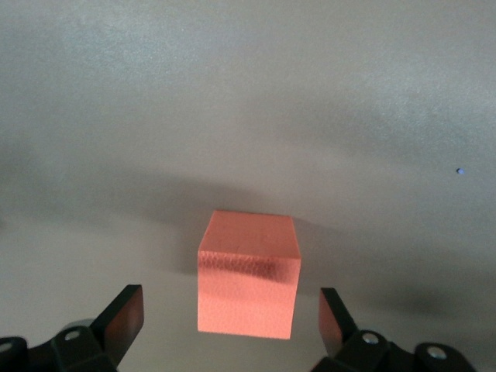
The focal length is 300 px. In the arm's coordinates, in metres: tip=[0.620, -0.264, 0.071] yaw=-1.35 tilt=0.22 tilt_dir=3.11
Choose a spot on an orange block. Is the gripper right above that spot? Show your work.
Orange block: at (248, 283)
Where the gripper would land: (234, 285)
Error right in the picture ≈ 0.009 m
Error up in the picture ≈ 0.002 m
Picture right, in the arm's axes = (cos(yaw), sin(yaw)) = (cos(-1.35), sin(-1.35)) = (0.219, -0.976)
Picture up, in the arm's axes = (-sin(yaw), cos(yaw)) = (0.976, 0.219)
Move = error right × picture right + error up × picture up = 0.009 × (0.219, -0.976) + 0.002 × (0.976, 0.219) = (0.004, -0.008) m
Target = tip + move = (0.620, -0.264) + (0.004, -0.008) = (0.624, -0.272) m
Distance to move = √(0.004² + (-0.008)²) = 0.009 m
Lined up (within 0.02 m)? 0.009 < 0.02, so yes
